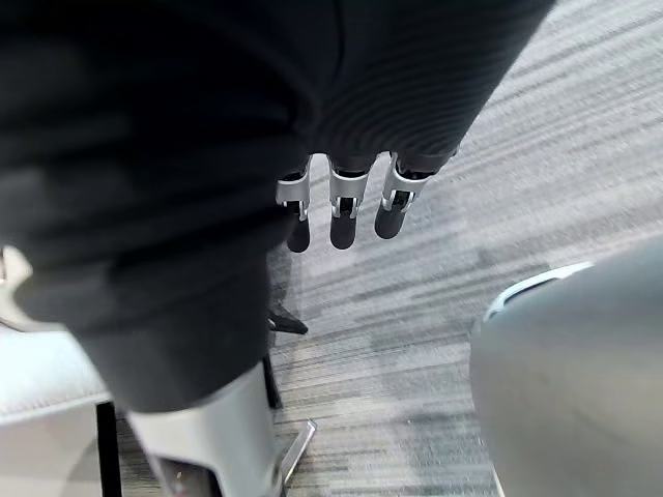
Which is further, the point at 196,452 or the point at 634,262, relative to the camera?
the point at 634,262

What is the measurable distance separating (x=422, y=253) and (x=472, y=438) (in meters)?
0.32

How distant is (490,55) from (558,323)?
8.5cm

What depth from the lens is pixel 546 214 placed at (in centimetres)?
49.2

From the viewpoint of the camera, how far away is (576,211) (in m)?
0.47

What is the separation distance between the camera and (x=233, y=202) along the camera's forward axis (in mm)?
50

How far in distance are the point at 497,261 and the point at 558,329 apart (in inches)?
18.46

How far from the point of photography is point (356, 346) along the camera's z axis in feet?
2.02

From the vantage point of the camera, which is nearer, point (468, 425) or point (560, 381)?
point (560, 381)

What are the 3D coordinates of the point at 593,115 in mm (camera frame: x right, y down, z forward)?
(417, -226, 478)

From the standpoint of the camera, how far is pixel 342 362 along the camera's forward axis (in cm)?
62.4

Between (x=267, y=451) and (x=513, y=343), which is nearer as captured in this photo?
(x=267, y=451)

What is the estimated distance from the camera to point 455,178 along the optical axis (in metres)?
0.56

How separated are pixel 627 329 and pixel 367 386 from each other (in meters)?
0.56

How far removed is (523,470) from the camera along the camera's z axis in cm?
10.9

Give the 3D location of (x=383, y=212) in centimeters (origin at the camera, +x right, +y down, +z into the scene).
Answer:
(3.0, -2.4, 15.6)

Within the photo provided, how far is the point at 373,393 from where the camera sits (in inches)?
23.23

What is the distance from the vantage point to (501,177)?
1.722ft

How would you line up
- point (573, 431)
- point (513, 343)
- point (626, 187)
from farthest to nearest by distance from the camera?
point (626, 187), point (513, 343), point (573, 431)

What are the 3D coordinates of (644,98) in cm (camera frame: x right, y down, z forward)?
(47.8, -24.2, 45.0)

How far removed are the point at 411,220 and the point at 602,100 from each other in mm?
333

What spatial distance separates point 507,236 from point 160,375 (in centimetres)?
56.8

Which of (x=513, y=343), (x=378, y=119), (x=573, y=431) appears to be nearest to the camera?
(x=378, y=119)
